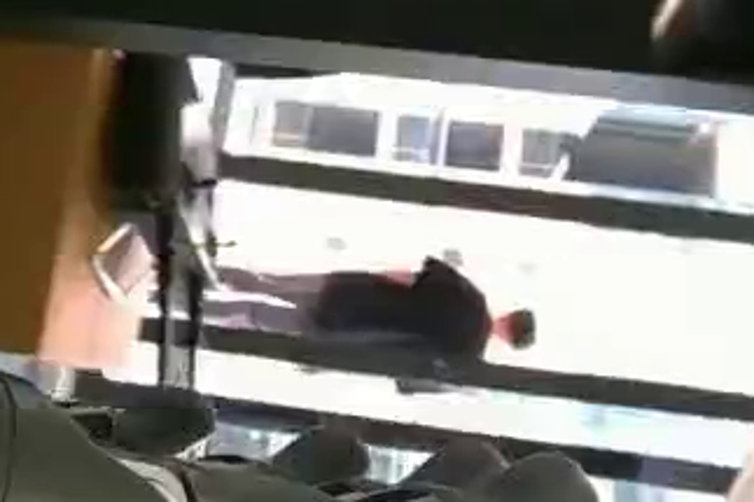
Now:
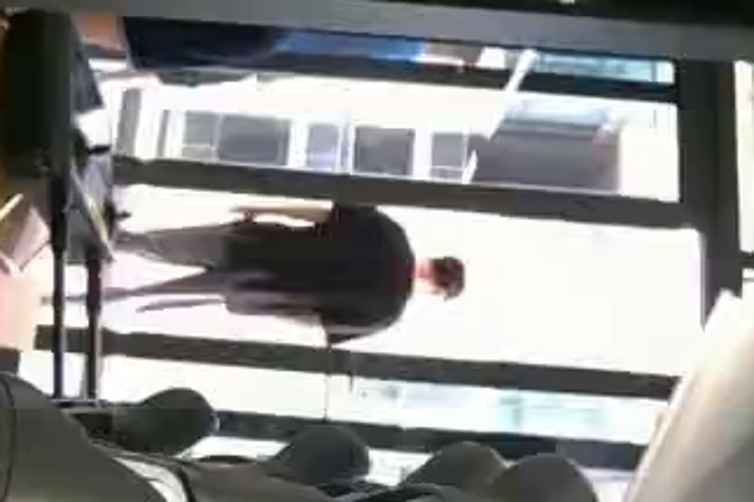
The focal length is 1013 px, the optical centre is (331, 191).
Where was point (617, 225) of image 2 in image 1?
[714, 240]
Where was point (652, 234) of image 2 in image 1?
[750, 251]
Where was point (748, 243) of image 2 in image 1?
out of view
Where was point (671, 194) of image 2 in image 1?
out of view
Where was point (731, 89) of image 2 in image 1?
out of view
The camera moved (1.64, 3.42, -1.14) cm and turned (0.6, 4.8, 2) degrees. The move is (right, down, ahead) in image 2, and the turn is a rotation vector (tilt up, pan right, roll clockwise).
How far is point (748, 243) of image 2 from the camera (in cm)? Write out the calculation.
Match in image 1: out of view, so can't triangulate
Depth ≈ 311.4 cm
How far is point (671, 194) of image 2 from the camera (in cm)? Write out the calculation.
Match in image 1: out of view, so can't triangulate
Depth ≈ 329.1 cm
